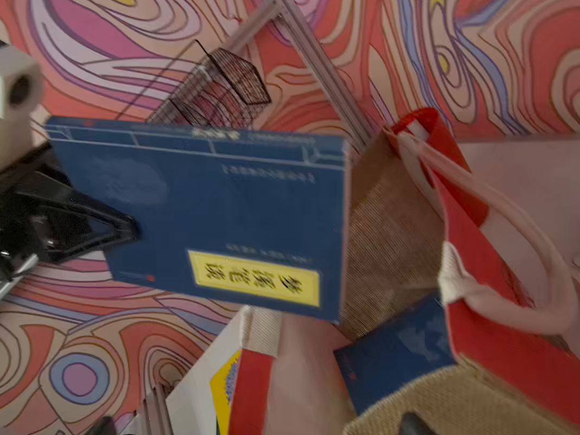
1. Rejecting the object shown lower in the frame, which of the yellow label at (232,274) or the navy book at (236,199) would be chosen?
the navy book
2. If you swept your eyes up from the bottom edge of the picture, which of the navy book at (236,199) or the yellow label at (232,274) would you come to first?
the yellow label
